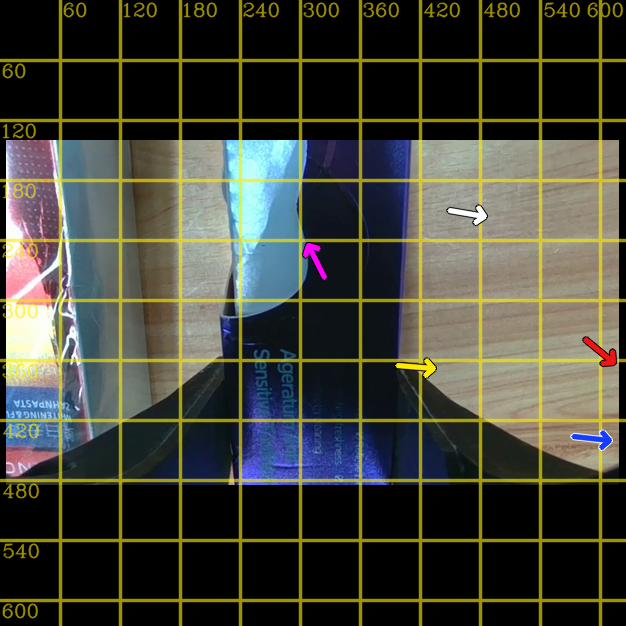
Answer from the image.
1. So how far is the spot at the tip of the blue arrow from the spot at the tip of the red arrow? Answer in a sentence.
It's about 1.2 inches.
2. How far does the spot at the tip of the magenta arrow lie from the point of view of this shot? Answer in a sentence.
That's 4.2 inches.
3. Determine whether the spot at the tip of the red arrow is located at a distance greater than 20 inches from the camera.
no
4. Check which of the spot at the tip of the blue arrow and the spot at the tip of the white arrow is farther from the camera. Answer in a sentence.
The spot at the tip of the blue arrow is more distant.
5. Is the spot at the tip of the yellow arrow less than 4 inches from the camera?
no
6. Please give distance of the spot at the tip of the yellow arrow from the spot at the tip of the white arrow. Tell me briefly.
Around 2.0 inches.
